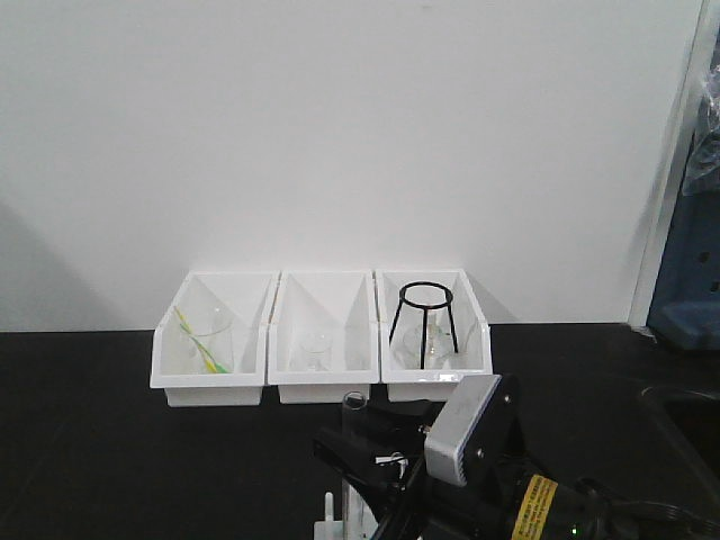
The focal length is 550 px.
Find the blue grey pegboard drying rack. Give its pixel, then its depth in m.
(685, 303), 0.957 m
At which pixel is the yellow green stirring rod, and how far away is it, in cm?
(213, 365), 86.4 cm
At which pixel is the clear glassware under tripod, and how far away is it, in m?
(405, 348), 0.920 m
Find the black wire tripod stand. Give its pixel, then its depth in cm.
(426, 296), 95.8 cm
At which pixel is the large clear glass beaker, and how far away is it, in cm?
(209, 329), 96.0 cm
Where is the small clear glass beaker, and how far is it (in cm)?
(318, 347), 91.7 cm
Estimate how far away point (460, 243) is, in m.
0.935
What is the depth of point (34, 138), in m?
0.842
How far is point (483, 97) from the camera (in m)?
0.840
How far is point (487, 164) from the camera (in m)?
0.881
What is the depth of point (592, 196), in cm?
91.8
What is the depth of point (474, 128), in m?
0.860
